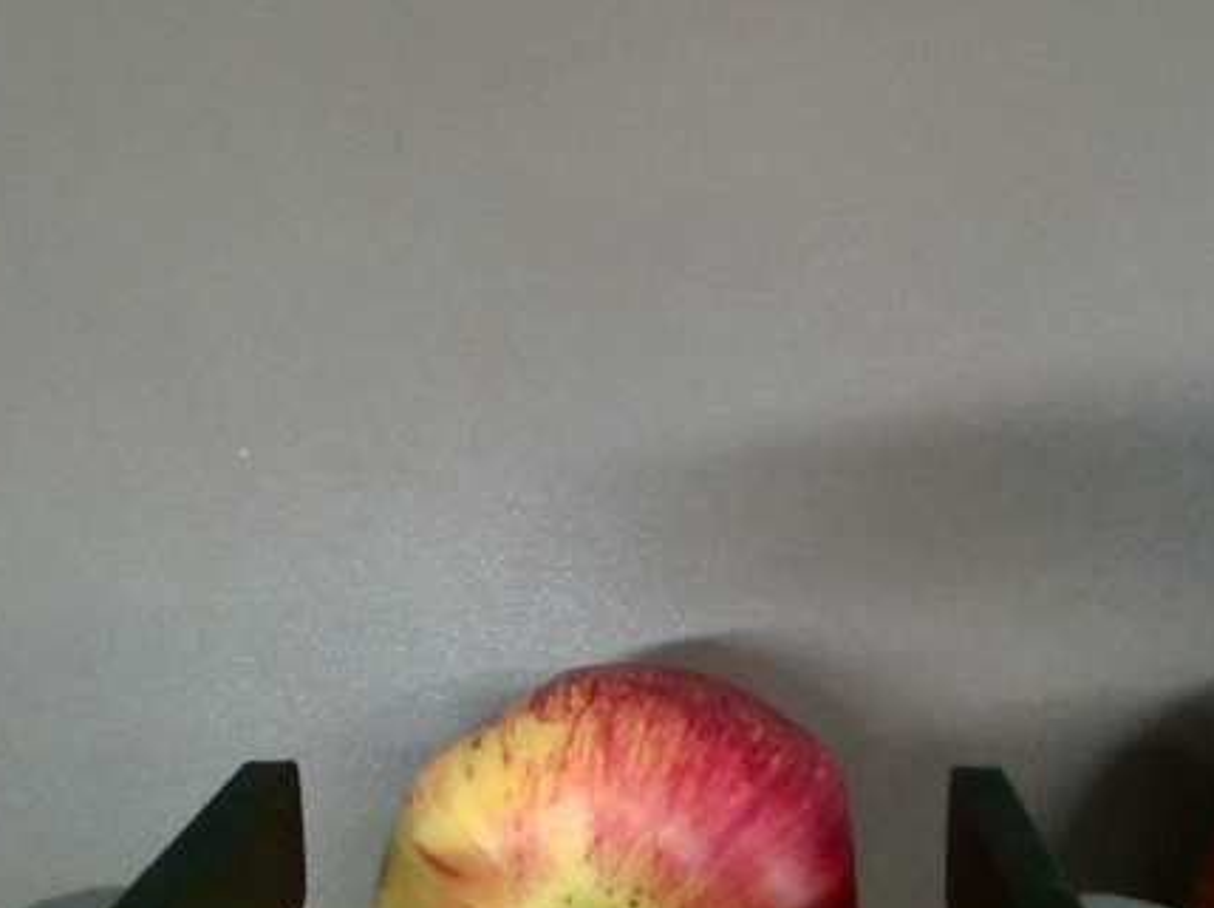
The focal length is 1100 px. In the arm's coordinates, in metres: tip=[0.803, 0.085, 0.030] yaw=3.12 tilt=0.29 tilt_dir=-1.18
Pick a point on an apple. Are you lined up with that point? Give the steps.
Apple: pixel (621, 883)
Going straight down, the gripper lands at: (625, 828)
Error right in the picture ≈ 0.005 m
Error up in the picture ≈ -0.001 m
Picture right, in the arm's axes = (cos(yaw), sin(yaw)) = (cos(3.12), sin(3.12)) = (-1.000, 0.022)
Picture up, in the arm's axes = (-sin(yaw), cos(yaw)) = (-0.022, -1.000)
Move = error right · picture right + error up · picture up = 0.005 · (-1.000, 0.022) + (-0.001) · (-0.022, -1.000) = (-0.005, 0.001) m
Target = tip + move = (0.803, 0.085) + (-0.005, 0.001) = (0.798, 0.086) m
Length of the move = √((-0.005)² + 0.001²) = 0.005 m
Lined up (within 0.02 m)? 0.005 < 0.02, so yes
